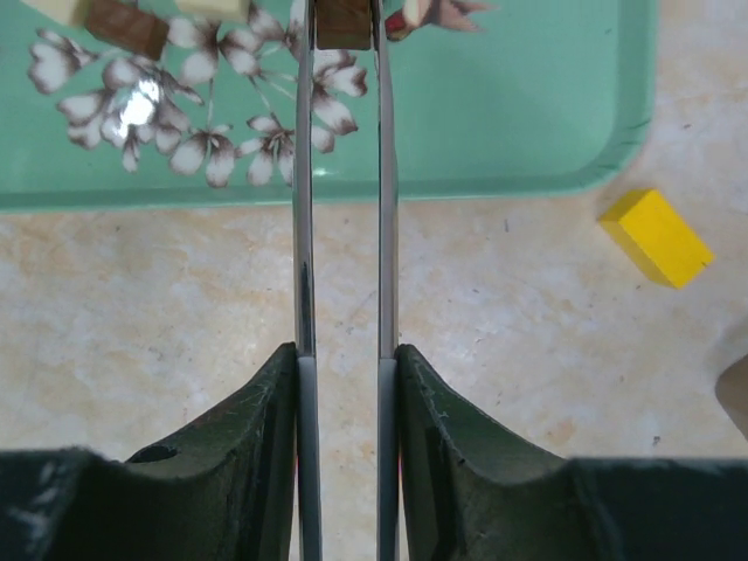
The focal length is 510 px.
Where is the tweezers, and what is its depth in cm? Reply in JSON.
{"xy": [387, 406], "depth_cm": 12.7}
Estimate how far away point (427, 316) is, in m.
0.29
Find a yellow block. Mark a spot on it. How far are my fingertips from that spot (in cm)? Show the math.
Where the fingertips would meet: pixel (351, 353), depth ≈ 14.9 cm
Yellow block: pixel (662, 244), depth ≈ 25.7 cm
Ahead = object depth − fingertip depth = 25.7 − 14.9 = 10.8 cm
Right of the fingertips ≈ 15.6 cm
Down from the fingertips ≈ -4.0 cm
Total distance = √(ahead² + right² + down²) = √(10.8² + 15.6² + (-4.0)²) = 19.4 cm
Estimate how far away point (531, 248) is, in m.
0.28
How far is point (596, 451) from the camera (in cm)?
29.9
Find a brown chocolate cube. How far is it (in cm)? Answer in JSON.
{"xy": [122, 23], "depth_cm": 24.8}
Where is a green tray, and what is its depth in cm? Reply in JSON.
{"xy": [524, 75], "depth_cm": 26.6}
